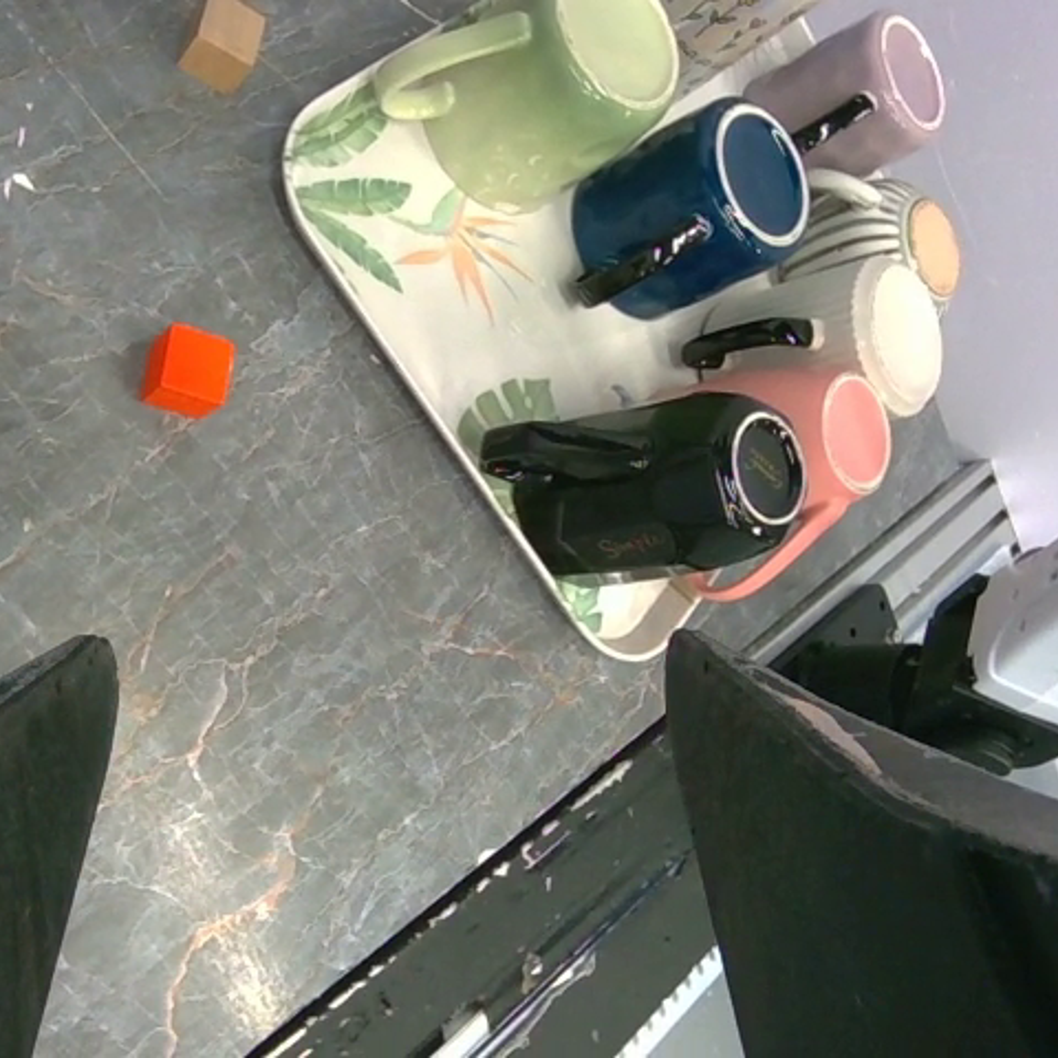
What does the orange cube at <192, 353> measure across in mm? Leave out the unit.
30
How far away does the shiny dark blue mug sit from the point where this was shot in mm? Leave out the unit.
442
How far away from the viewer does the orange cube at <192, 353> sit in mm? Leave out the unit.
352
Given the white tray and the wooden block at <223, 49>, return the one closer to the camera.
wooden block
